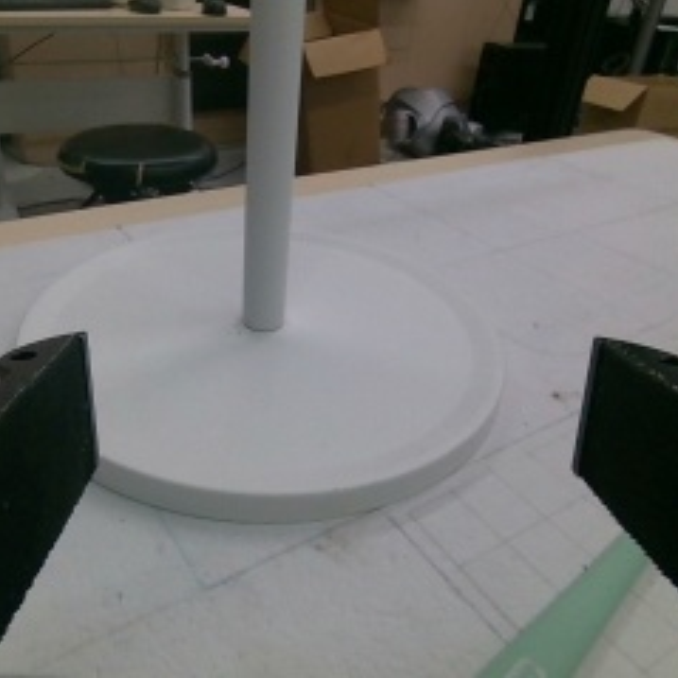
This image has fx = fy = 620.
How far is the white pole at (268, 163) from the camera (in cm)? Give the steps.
Physical span ≈ 1.7 cm
Endpoints: (247, 162), (292, 165)
Span in pixels = √((292 − 247)² + (165 − 162)²) = 45 px
Depth = focal length × physical span ÷ span in pixels = 620 × 1.7 ÷ 45 = 23.4 cm
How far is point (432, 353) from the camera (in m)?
0.265
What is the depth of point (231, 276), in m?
0.316
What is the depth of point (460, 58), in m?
2.976
